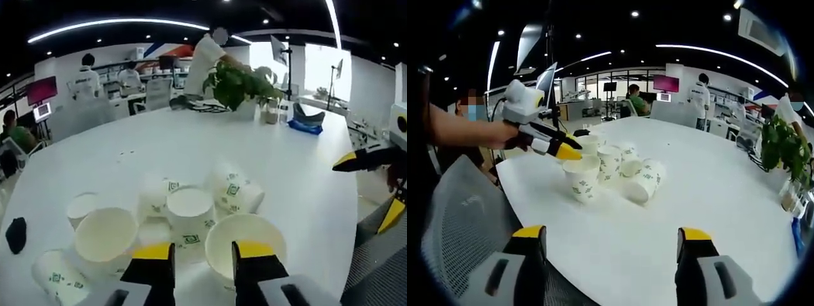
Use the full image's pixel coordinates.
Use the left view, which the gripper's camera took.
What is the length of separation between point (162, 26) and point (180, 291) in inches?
228.34

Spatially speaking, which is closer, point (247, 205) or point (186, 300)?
point (186, 300)

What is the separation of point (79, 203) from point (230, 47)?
6963 mm

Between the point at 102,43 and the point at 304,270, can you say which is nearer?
the point at 304,270

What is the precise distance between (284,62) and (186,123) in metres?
2.00

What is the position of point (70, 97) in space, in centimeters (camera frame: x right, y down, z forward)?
(-180.2, -80.6, 160.4)

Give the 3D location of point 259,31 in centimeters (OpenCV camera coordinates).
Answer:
(182.9, -404.9, 408.9)

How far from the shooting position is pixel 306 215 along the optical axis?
0.768ft

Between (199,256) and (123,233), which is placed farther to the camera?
(199,256)

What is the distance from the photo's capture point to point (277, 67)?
4.42m

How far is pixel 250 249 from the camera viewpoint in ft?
0.28

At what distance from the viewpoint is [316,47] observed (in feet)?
11.46

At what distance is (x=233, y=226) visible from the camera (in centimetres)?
14.1

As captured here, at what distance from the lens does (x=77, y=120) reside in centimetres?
76.3

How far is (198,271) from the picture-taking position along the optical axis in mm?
165

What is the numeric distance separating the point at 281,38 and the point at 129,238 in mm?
6266

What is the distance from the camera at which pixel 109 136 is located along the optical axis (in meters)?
0.64
